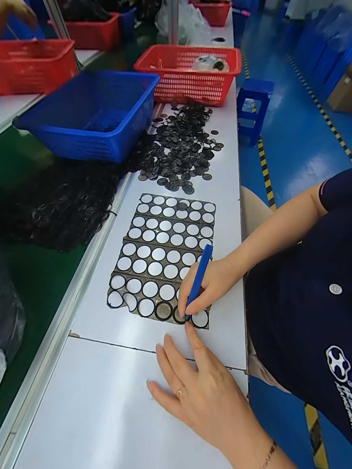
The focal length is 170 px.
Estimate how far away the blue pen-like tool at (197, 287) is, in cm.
26.9
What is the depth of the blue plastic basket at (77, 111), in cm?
53.8
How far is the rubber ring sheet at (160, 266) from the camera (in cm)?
36.8
